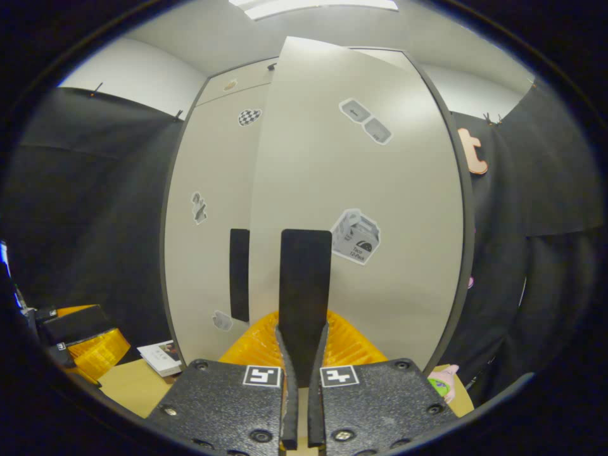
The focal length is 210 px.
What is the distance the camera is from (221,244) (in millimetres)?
301

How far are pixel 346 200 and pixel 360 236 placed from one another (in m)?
0.036

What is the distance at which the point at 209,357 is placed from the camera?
30.7 centimetres

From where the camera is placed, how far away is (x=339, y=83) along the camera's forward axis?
0.575 ft

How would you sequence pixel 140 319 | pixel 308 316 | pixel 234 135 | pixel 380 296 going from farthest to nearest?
pixel 140 319, pixel 234 135, pixel 380 296, pixel 308 316

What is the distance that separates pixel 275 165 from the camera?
166mm

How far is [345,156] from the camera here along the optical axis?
16.7 cm

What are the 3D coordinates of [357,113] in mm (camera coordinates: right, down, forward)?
(55, -132, 171)

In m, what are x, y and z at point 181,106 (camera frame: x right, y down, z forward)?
(-0.855, -0.987, 0.981)

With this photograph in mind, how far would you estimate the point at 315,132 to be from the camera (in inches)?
6.65

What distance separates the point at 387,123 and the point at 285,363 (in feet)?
0.770

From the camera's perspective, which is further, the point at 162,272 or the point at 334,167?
the point at 162,272

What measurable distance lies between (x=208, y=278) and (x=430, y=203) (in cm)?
33.9

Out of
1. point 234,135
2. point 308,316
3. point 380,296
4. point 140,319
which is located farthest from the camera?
point 140,319

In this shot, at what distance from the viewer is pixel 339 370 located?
59 mm

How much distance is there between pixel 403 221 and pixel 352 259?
6.0 cm

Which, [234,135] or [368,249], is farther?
[234,135]

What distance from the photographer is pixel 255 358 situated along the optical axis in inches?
2.95

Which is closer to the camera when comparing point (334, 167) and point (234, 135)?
point (334, 167)

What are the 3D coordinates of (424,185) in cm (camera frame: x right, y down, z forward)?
(11.5, -4.6, 16.5)

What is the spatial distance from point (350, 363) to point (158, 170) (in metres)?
1.274

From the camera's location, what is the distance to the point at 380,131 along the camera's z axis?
0.556ft
